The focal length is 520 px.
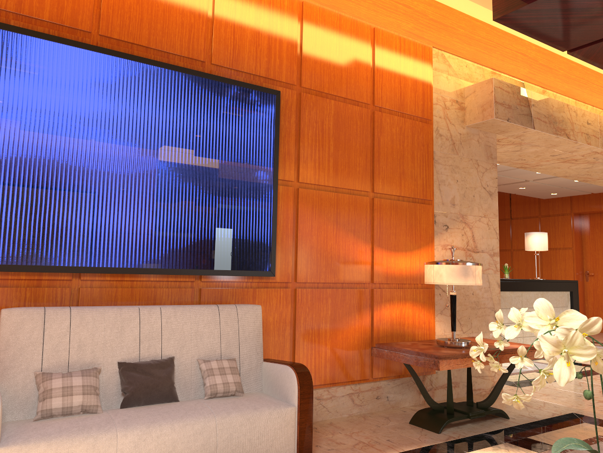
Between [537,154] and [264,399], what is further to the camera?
[537,154]

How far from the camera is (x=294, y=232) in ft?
13.7

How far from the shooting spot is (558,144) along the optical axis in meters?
6.18

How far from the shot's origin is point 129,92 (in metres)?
3.46

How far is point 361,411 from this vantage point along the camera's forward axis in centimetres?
440

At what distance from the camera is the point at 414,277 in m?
4.82

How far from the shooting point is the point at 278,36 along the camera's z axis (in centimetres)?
423

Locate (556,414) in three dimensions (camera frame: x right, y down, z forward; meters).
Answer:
(2.21, 1.81, 4.53)

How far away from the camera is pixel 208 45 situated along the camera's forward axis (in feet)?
12.8

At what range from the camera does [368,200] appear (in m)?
4.60

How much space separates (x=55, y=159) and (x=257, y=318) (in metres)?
1.64

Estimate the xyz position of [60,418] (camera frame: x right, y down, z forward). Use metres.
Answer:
(-1.22, 1.08, 2.65)

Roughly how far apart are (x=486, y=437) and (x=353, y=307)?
1.37 meters

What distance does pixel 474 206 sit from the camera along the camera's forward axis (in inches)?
215

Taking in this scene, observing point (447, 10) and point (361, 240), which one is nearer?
point (361, 240)

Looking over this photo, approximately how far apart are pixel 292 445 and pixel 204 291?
1181 millimetres

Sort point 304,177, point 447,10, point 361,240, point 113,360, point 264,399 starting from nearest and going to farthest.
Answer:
point 113,360 → point 264,399 → point 304,177 → point 361,240 → point 447,10

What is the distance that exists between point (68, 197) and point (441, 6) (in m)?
4.19

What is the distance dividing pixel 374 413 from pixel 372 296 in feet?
3.18

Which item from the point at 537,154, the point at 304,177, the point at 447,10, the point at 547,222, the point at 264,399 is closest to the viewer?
the point at 264,399

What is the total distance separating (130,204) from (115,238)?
236 mm

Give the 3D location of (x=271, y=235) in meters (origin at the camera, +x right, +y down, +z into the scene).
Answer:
(-0.23, 0.23, 3.96)

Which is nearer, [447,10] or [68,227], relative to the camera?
[68,227]
